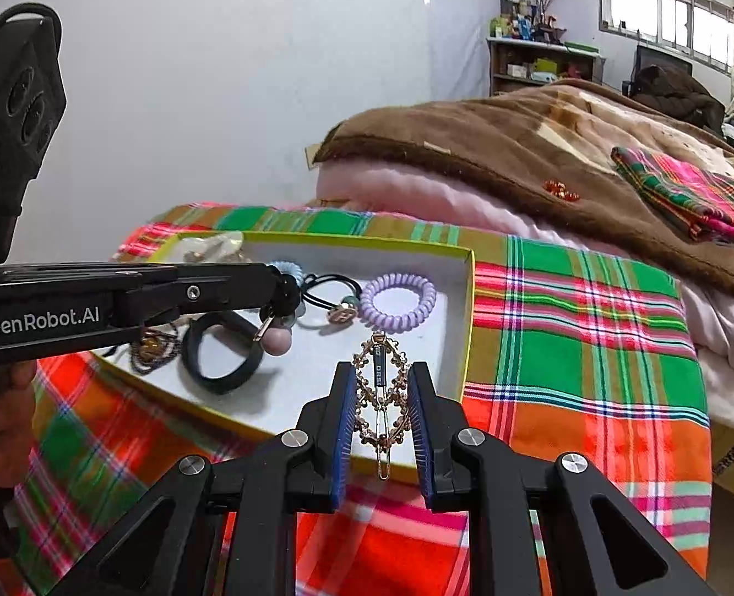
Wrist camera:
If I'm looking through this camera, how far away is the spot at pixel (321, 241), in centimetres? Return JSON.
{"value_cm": 25.6}

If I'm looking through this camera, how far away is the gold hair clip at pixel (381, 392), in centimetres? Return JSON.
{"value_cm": 13.2}

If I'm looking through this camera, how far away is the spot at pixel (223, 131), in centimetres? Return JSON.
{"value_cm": 87.9}

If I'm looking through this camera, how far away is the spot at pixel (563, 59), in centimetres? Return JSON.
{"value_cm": 142.9}

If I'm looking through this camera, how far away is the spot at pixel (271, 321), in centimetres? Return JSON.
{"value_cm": 15.9}

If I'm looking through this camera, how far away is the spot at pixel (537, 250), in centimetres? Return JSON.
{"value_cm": 25.9}

